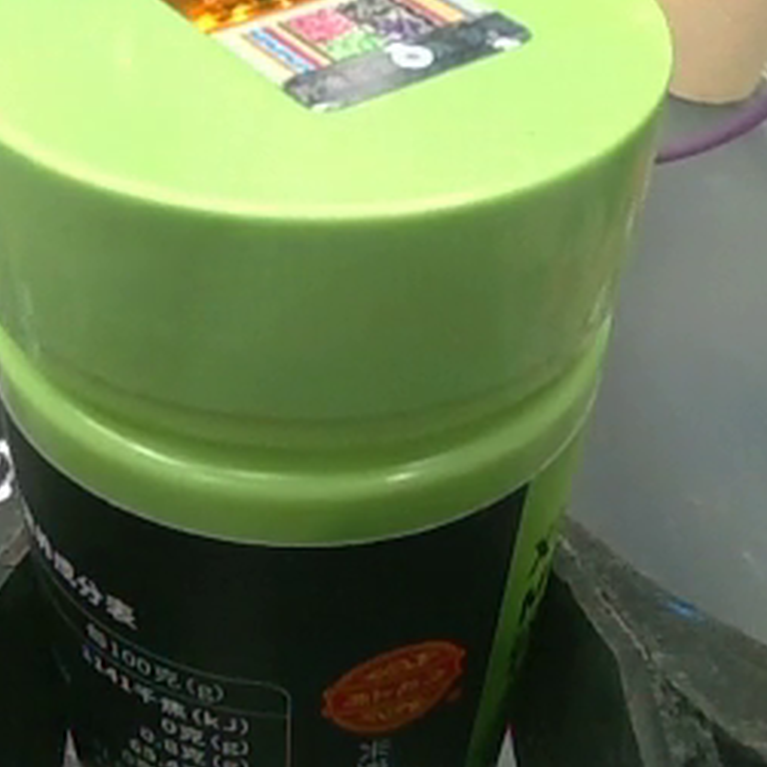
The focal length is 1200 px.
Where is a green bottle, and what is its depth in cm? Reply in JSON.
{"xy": [304, 135], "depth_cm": 6.8}
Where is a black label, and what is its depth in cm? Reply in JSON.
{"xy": [276, 701], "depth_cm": 9.4}
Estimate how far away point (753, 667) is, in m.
0.088
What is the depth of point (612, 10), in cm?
8.0
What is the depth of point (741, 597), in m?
0.580
